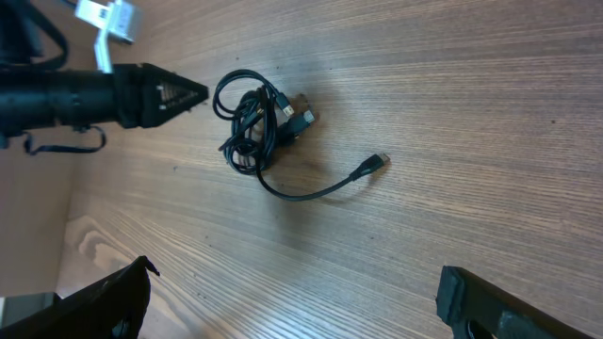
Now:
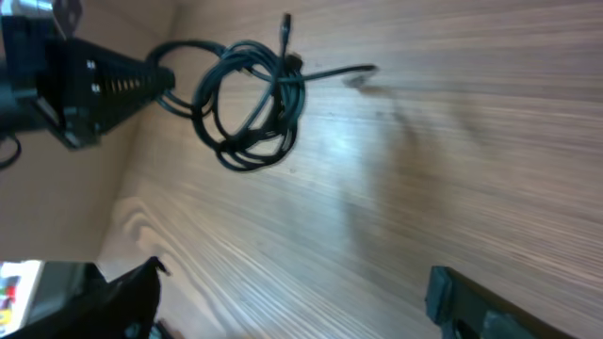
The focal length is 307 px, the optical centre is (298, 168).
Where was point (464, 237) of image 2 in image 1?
[373, 196]
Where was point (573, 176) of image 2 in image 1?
[449, 125]
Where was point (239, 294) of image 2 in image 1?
[195, 289]
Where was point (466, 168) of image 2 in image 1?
[368, 132]
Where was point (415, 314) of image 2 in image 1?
[344, 272]
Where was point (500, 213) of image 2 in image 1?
[399, 168]
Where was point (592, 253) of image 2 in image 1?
[468, 189]
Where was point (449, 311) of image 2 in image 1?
on the gripper
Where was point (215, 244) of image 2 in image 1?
[167, 246]
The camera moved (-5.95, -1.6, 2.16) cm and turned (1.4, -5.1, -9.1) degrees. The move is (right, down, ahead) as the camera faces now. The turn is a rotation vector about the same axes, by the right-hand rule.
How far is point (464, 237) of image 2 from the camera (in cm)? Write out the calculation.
In image 1: (373, 196)
Lens distortion: small
With the camera's turn undone = (373, 196) rotated by (-1.4, 5.1, 9.1) degrees = (397, 218)
Shift in x = 397 - 464 = -67 px
Pixels from centre = 397 - 298 = 99 px
Depth = (focal length * move right - pixels from centre * move ahead) / shift = (307 * (-5.95) - 99 * 2.16) / (-67) = (-1826.65 - 213.84) / (-67) = -2040.49 / (-67) = 30.5 cm
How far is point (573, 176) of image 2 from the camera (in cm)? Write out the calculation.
In image 1: (449, 125)
Lens distortion: small
With the camera's turn undone = (449, 125) rotated by (-1.4, 5.1, 9.1) degrees = (489, 158)
Shift in x = 489 - 573 = -84 px
Pixels from centre = 489 - 298 = 191 px
Depth = (focal length * move right - pixels from centre * move ahead) / shift = (307 * (-5.95) - 191 * 2.16) / (-84) = (-1826.65 - 412.56) / (-84) = -2239.21 / (-84) = 26.7 cm
